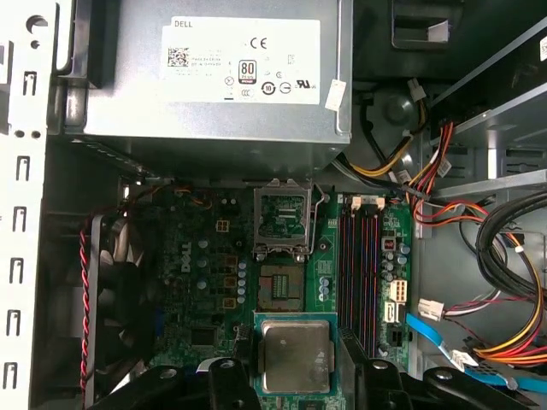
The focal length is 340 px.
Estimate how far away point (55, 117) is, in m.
0.156
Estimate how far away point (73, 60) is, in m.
0.151
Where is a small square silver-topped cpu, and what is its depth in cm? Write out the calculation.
Position in the image: (297, 352)
Endpoints: (297, 320), (297, 394)
Size in pixels = 394 - 320 = 74 px
Actual size: about 3.2 cm
Distance from the camera = focal length * actual size / size in pixels = 340 * 3.2 / 74 = 14.7 cm
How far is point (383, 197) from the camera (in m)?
0.300
